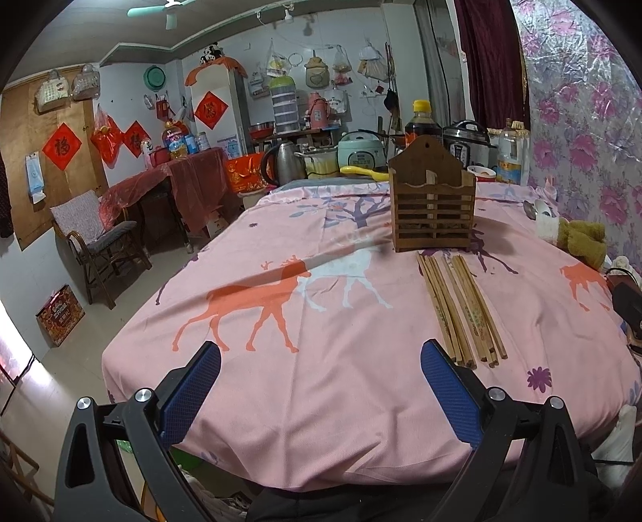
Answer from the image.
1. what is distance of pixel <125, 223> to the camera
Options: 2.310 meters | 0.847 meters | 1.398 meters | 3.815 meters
1.398 meters
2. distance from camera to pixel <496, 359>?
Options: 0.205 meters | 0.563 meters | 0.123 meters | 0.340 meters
0.205 meters
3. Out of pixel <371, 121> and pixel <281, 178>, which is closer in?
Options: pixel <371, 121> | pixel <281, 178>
pixel <281, 178>
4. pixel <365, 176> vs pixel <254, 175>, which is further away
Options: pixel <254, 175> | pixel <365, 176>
pixel <254, 175>
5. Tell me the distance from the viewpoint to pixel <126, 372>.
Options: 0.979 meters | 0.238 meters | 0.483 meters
0.238 meters
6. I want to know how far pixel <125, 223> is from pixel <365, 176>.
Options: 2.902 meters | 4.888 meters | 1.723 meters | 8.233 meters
1.723 meters
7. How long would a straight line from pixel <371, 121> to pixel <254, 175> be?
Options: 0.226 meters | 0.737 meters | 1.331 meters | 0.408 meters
1.331 meters
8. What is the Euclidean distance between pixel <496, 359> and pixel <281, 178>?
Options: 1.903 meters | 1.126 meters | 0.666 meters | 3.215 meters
1.126 meters
